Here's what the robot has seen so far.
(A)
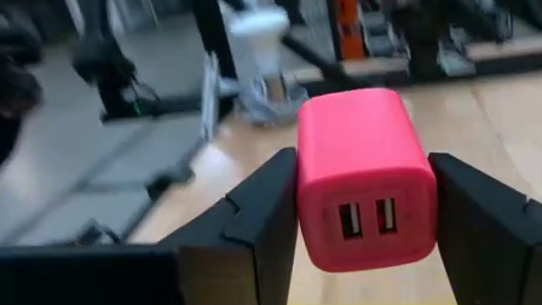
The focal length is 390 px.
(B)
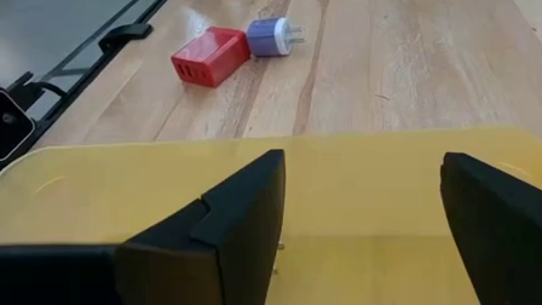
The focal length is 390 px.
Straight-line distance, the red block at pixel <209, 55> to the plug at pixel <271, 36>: 56 mm.
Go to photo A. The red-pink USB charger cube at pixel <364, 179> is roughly 29 mm across.
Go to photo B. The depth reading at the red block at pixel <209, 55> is 334 mm.
